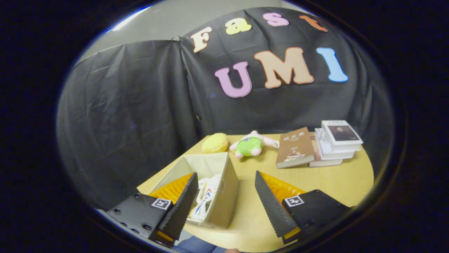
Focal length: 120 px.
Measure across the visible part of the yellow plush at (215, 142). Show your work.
Real span ≈ 15.7 cm
Edge pixels: (202, 144), (228, 141)
Span in the image = sqrt((228 - 202)^2 + (144 - 141)^2) = 26 px
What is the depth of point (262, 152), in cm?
58.4
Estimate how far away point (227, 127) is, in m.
1.098
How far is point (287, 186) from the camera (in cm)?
9.8
